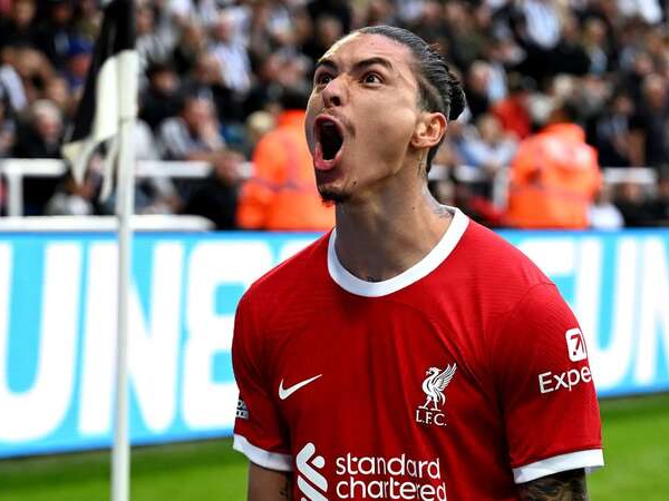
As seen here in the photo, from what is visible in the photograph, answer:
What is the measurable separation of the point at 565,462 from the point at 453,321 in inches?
15.9

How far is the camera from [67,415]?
376 inches

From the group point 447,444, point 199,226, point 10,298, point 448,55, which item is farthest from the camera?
point 448,55

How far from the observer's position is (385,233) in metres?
3.56

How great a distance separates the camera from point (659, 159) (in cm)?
1988

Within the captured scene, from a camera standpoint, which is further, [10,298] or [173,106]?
[173,106]

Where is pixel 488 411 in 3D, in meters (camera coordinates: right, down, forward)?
(0.35, 0.37, 3.47)

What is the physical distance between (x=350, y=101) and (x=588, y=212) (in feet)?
41.6

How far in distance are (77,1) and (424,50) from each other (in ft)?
39.5

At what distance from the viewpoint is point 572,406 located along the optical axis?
11.2 ft

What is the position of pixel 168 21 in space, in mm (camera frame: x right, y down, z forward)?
(-1764, -2441, 16331)

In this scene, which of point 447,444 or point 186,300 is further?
point 186,300

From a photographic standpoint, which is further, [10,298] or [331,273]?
[10,298]

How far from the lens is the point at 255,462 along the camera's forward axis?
3785 mm

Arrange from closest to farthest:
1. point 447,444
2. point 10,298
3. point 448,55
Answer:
1. point 447,444
2. point 10,298
3. point 448,55

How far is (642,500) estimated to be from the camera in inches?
374

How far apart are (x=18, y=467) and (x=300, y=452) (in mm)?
6741

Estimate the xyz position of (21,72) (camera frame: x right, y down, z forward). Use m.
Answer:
(-2.80, -1.59, 13.72)

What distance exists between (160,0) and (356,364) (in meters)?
13.3

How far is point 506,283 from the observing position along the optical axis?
3483 mm

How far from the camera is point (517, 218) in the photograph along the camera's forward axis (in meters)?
14.9

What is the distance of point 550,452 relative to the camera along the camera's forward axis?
11.1 ft

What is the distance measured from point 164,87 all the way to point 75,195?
117 inches
